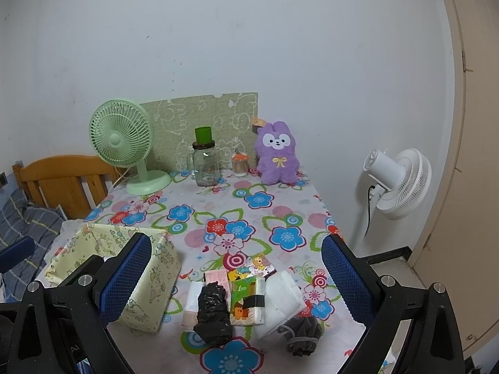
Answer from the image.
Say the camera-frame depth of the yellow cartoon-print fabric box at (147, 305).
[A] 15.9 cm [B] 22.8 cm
B

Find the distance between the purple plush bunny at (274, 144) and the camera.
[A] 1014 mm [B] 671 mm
B

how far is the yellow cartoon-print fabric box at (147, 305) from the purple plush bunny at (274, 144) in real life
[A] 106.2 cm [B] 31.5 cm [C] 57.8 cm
C

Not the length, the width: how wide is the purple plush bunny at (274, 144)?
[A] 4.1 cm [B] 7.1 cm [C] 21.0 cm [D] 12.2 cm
D

